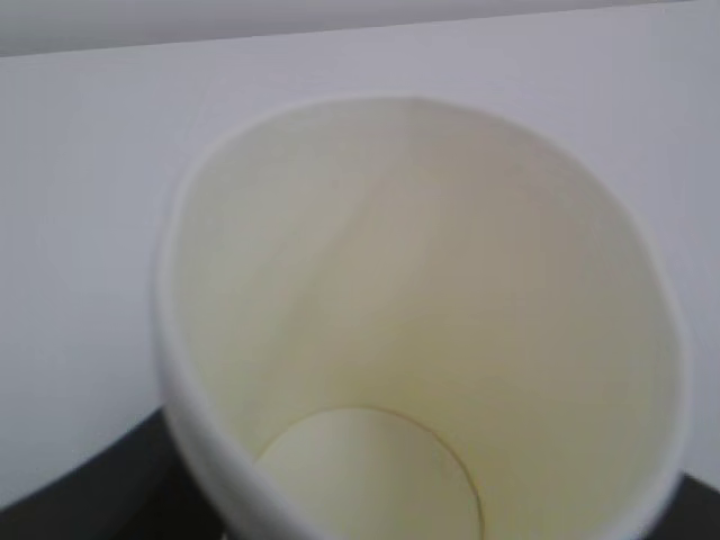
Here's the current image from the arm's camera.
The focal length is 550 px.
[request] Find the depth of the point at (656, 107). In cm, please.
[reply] Roughly 32.4cm.
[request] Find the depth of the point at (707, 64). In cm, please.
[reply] Roughly 39.5cm.
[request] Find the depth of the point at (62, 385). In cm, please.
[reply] Roughly 14.0cm.
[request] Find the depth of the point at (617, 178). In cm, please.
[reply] Roughly 25.5cm.
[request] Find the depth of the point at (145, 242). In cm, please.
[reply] Roughly 18.4cm.
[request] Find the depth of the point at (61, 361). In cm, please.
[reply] Roughly 14.6cm.
